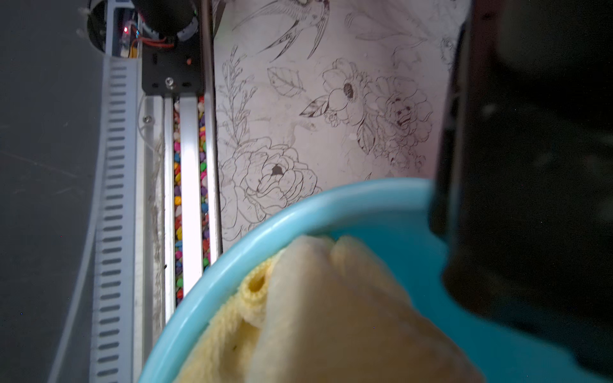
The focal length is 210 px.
The point at x=56, y=207 — depth (centimeters)?
Answer: 23.6 cm.
From the point at x=218, y=208, how far is the point at x=56, y=207 (centimeters)?
Answer: 17.0 cm.
How far does the point at x=90, y=89 lie from the point of view of this shot (centimeters)?
Answer: 26.5 cm.
What's the z-distance of the point at x=238, y=223 from the camera (centimeters)?
Answer: 26.0 cm.
